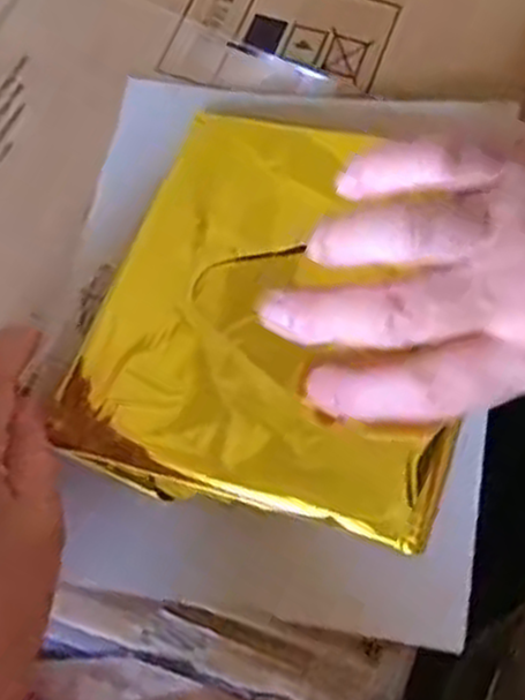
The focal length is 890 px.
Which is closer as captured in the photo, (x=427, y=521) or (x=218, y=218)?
(x=427, y=521)

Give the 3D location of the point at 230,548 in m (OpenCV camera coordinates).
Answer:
(-0.009, 0.064, 0.320)

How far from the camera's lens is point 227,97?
0.36 metres

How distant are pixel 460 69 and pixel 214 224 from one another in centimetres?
12.4

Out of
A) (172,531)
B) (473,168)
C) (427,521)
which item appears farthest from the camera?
(172,531)

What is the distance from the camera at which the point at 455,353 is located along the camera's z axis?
25.6 cm

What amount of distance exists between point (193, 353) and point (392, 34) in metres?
0.16

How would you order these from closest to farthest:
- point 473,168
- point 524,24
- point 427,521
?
point 473,168
point 427,521
point 524,24

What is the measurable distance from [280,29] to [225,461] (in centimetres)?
18.4

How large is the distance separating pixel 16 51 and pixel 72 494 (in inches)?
7.37

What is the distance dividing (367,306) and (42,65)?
0.678ft

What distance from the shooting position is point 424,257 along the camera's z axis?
0.800 ft

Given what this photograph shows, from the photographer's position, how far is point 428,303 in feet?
0.81

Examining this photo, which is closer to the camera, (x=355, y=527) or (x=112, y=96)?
(x=355, y=527)

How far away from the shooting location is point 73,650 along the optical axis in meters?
0.33

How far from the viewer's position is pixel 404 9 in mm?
366

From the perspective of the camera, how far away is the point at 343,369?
0.914 feet

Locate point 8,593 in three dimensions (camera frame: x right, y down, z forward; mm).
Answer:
(-64, 60, 259)

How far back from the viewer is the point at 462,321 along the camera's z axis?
0.25 metres

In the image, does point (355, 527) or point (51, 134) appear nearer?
point (355, 527)

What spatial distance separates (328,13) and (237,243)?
0.392 ft

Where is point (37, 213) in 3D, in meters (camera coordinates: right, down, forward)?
(-0.088, -0.055, 0.365)

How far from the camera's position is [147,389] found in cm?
33.0
